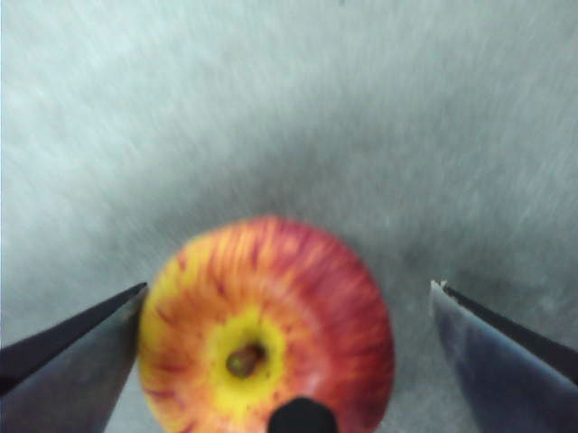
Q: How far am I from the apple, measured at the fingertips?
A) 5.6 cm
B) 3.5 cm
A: B)
